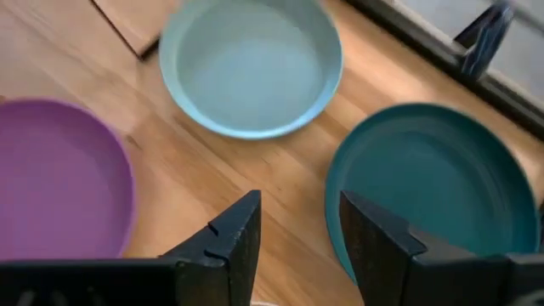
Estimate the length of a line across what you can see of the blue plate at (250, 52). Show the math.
True size ≈ 18.1 cm
Edge pixels: (161, 69), (341, 69)
Size in pixels = 341 − 161 = 180 px
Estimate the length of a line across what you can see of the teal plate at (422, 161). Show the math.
True size ≈ 18.9 cm
Edge pixels: (326, 201), (521, 169)
Size in pixels = √((521 − 326)² + (201 − 169)²) = 198 px
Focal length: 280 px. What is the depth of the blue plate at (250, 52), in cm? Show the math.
Distance from the camera = focal length × true size ÷ size in pixels = 280 × 18.1 ÷ 180 = 28.2 cm
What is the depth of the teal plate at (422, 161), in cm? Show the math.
Distance from the camera = focal length × true size ÷ size in pixels = 280 × 18.9 ÷ 198 = 26.7 cm
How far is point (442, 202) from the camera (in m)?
0.276
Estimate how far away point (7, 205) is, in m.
0.252
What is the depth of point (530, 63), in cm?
31.8
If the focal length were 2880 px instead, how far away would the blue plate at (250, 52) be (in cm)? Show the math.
Distance from the camera = focal length × true size ÷ size in pixels = 2880 × 18.1 ÷ 180 = 289.6 cm
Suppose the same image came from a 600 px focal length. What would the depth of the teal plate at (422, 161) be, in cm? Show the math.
Distance from the camera = focal length × true size ÷ size in pixels = 600 × 18.9 ÷ 198 = 57.3 cm
